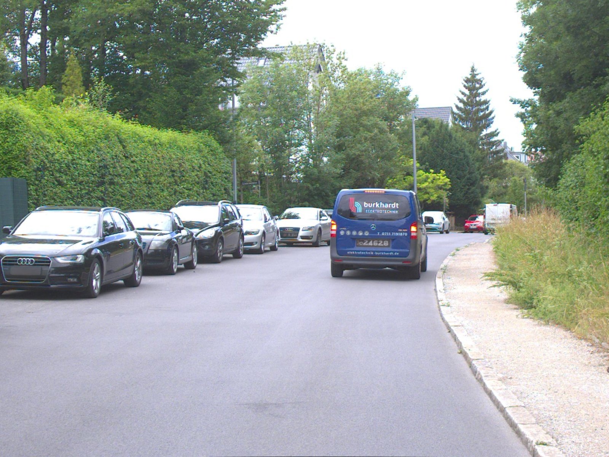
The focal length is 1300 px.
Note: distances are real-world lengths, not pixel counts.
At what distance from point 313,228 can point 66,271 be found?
25844 millimetres

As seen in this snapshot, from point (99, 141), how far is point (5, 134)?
4698 mm

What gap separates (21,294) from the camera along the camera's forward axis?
21.0 m

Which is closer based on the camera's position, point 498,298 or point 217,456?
point 217,456

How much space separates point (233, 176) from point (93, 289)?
88.6 feet

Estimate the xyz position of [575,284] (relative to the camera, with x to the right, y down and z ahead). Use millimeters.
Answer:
(3249, 666, 15622)

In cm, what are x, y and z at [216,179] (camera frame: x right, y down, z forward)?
(-305, -167, 4510)

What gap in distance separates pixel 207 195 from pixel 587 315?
2963 cm

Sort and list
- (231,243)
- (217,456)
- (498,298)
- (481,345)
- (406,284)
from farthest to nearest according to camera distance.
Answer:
1. (231,243)
2. (406,284)
3. (498,298)
4. (481,345)
5. (217,456)

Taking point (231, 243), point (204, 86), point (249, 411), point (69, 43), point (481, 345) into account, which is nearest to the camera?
point (249, 411)

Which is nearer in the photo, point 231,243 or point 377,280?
point 377,280

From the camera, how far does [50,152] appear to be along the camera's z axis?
29.1 m

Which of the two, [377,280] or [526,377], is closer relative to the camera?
[526,377]

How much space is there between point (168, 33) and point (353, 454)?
4040 cm

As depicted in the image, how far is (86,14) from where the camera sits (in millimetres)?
53467

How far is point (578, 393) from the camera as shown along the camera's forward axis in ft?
33.7

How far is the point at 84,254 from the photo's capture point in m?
20.2

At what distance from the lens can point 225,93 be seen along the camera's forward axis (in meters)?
48.2

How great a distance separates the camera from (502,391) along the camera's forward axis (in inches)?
411

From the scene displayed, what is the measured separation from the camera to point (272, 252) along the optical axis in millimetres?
37804

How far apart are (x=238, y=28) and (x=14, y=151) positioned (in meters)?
22.2

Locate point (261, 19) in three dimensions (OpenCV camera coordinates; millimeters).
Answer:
(-1634, -7878, 49531)

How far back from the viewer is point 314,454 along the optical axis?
8.04 meters
